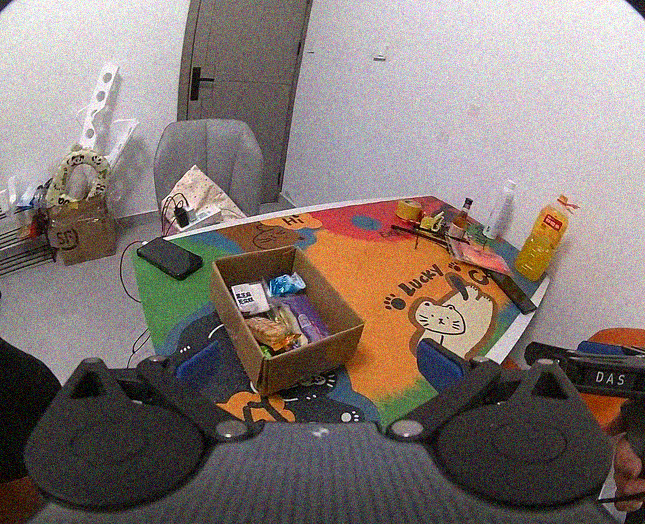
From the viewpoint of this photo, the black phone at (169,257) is 58.6 centimetres away.
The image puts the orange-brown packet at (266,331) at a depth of 41.8 centimetres.
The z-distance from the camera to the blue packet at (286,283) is 51.9 centimetres.
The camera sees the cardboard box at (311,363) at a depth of 39.1 centimetres.
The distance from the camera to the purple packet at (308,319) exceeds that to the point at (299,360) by 8.4 centimetres.
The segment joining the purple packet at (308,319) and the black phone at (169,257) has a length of 34.6 centimetres.
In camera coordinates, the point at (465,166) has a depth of 113.3 centimetres.
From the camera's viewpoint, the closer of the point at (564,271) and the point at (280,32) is the point at (564,271).
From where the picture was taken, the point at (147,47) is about 124.5 centimetres away.
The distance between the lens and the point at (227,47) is 154.8 centimetres.
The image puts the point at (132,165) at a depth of 167.5 centimetres.
